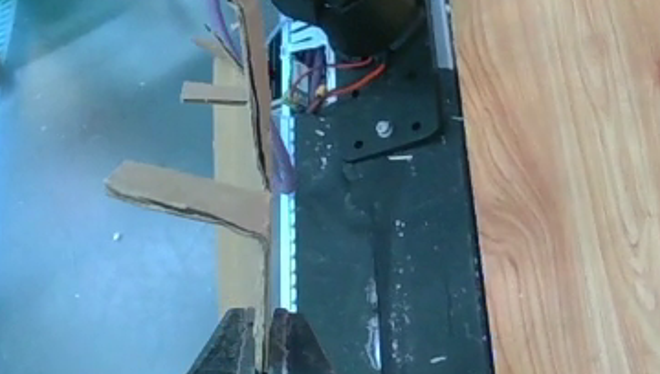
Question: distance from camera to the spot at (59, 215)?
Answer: ~0.653 metres

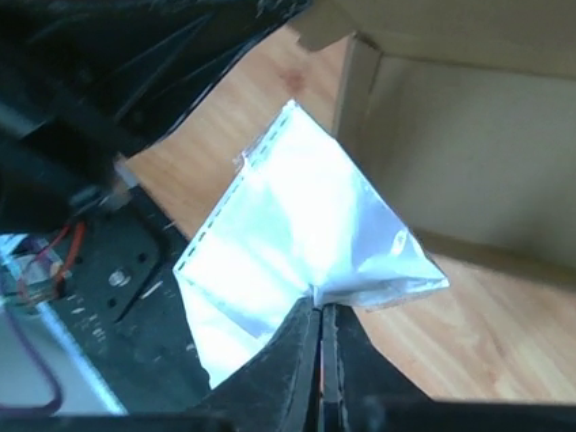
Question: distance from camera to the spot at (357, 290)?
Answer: ~0.127 metres

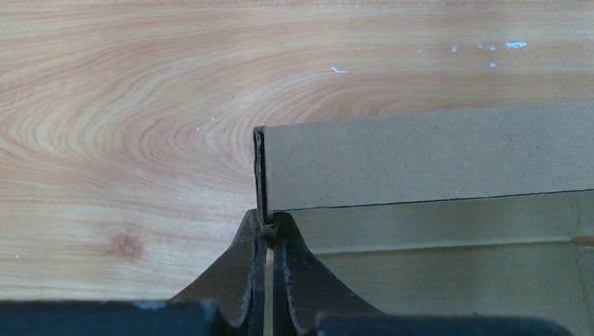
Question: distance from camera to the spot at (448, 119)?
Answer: ~0.112 metres

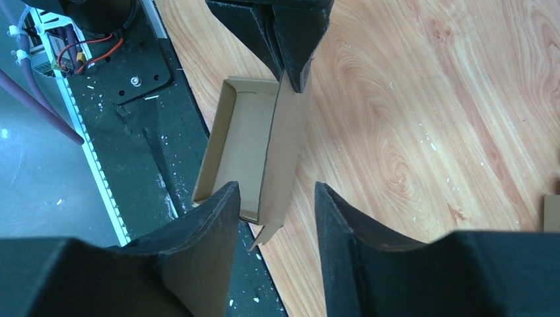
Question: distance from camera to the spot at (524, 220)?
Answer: ~0.292 metres

